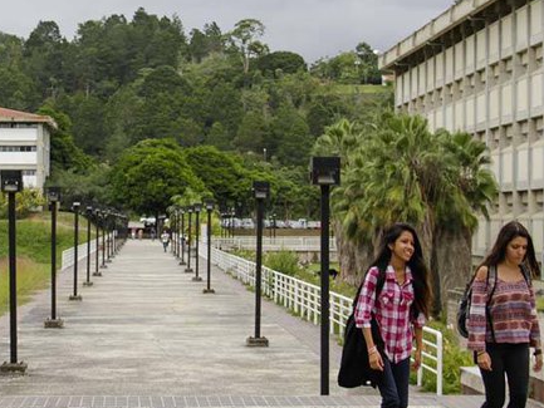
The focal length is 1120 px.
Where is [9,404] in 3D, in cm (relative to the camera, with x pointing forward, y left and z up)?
(1136, 269, -206)

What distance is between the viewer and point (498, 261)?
7.75m

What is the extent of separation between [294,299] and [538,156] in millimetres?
25024

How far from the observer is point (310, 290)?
25.8 metres

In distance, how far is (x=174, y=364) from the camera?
663 inches

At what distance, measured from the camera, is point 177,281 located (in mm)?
42165

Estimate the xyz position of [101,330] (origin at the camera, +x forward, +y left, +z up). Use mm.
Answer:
(22504, 3449, -2564)

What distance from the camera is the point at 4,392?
1362 cm

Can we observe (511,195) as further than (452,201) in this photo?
Yes

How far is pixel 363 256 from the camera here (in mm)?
44743

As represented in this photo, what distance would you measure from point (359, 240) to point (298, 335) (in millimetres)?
20807

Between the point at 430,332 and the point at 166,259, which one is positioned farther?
the point at 166,259

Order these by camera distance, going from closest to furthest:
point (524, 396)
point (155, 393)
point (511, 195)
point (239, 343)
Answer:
point (524, 396), point (155, 393), point (239, 343), point (511, 195)

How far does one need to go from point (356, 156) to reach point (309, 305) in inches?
793

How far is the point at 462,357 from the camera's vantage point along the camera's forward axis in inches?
603

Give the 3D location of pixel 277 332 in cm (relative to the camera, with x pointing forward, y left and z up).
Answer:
(2270, -10, -259)

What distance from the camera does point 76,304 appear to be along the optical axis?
30093 millimetres

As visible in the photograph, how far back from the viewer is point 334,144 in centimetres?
5867

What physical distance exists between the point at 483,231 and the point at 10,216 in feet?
147

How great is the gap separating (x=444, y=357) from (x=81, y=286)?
24902 millimetres

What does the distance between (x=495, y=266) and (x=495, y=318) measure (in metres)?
0.36

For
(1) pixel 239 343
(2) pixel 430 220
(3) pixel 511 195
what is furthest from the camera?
(3) pixel 511 195
